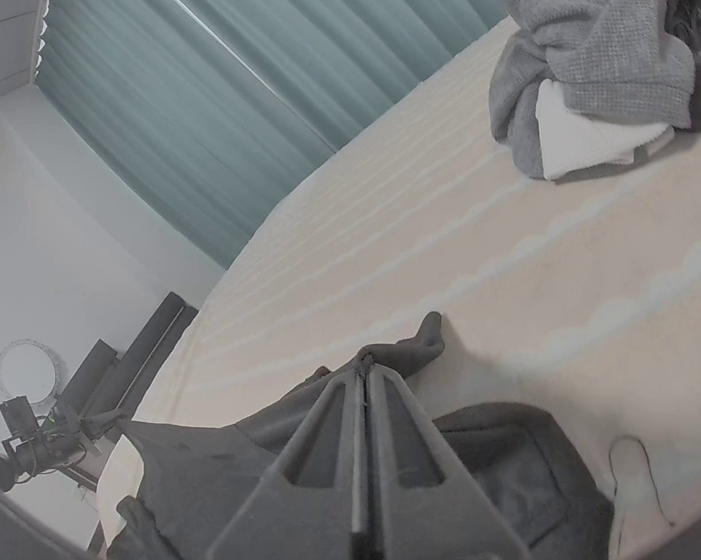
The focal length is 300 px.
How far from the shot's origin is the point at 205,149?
1704 mm

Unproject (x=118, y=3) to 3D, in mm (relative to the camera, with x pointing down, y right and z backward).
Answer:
(-1552, -1440, -1006)

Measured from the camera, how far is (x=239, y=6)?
103.6cm

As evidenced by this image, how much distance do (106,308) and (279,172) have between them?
1.642 meters

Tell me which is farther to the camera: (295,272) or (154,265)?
(154,265)

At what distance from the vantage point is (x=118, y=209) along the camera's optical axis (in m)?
1.957

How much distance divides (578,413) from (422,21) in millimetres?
1494

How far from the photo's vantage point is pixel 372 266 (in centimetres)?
34.8

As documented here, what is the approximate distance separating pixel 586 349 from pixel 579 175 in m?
0.136

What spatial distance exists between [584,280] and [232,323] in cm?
64.6

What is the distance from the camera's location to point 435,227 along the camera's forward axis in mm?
296

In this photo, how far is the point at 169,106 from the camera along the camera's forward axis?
150.5cm

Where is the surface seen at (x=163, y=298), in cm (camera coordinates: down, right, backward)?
(20.0, -148.3, -218.8)

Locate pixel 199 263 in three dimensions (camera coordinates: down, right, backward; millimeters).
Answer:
(-102, -1296, -2411)

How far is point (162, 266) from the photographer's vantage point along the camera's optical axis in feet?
7.179

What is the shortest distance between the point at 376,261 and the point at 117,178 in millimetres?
2627

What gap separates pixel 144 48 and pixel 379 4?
4.713 feet

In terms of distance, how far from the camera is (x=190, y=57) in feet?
4.154

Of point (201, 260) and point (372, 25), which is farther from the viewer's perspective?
point (201, 260)

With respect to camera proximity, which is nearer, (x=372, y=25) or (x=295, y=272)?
(x=295, y=272)

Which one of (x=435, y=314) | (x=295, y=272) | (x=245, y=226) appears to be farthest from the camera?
(x=245, y=226)

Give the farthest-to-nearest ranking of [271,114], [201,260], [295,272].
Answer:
1. [201,260]
2. [271,114]
3. [295,272]

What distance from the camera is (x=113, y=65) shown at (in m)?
1.307
